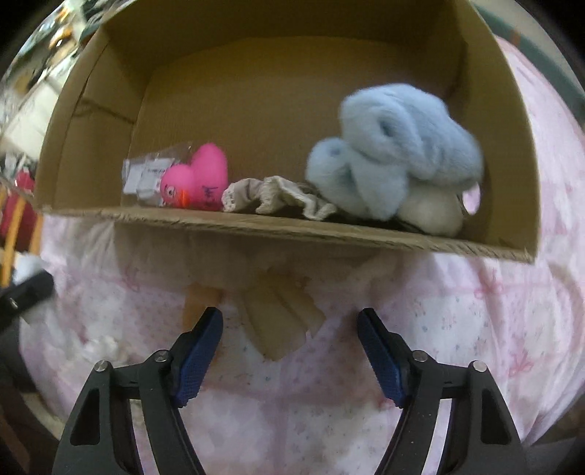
Order the point at (200, 431) and the point at (162, 242) by distance to the camera: which is closest?

point at (200, 431)

Where along the depth axis is the point at (153, 374), counting from the camera? (in inches) Digits only.

2.4

what depth is the point at (329, 117) at
(in inches) Digits only.

5.4

Let me know whether the point at (218, 191) is farther from the camera than 11 inches. Return a boolean.

False

Depth ordering question: the point at (261, 79) in front of the point at (281, 364) relative to the camera? Return a boolean.

False

